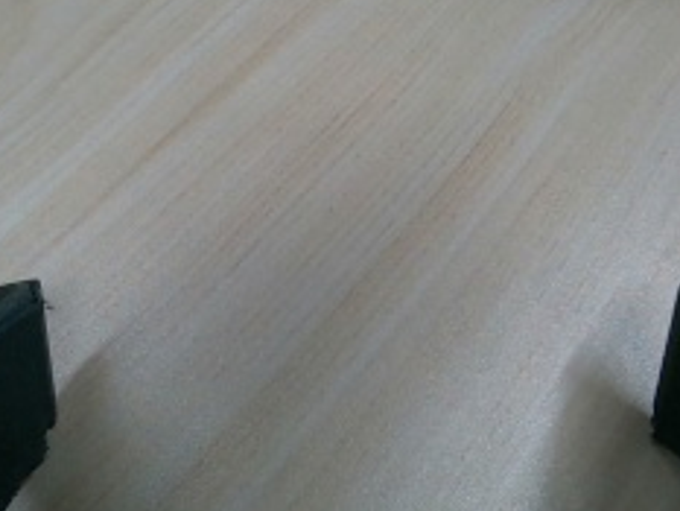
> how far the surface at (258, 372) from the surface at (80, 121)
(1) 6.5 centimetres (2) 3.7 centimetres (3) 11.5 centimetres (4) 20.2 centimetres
(1)
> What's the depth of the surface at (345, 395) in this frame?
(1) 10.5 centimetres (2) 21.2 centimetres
(1)
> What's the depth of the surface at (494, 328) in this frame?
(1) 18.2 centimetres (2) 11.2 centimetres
(2)
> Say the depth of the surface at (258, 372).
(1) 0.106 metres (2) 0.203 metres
(1)
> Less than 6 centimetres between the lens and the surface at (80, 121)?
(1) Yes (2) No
(2)
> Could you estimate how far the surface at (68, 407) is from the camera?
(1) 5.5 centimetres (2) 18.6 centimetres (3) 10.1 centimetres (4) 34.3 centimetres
(3)
